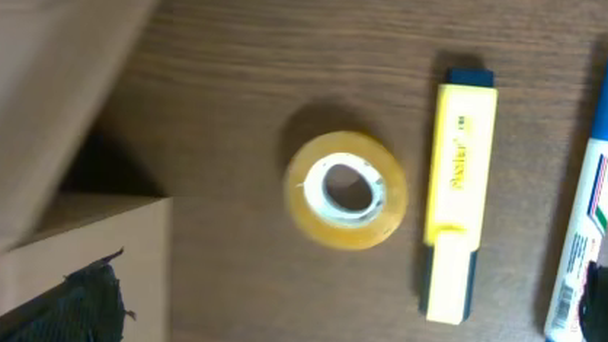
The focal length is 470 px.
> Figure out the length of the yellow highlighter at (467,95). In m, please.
0.117 m
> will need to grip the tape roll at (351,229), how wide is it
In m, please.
0.057 m
